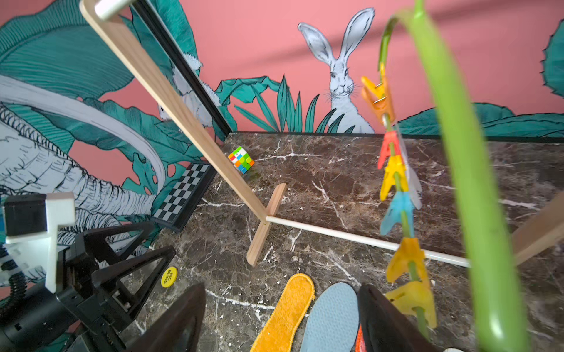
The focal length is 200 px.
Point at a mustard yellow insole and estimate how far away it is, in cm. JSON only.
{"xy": [275, 339], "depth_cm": 36.8}
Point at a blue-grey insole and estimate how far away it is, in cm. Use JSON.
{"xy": [332, 326], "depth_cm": 35.2}
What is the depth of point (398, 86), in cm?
47.5
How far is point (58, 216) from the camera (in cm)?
19.8
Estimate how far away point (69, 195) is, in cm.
21.0
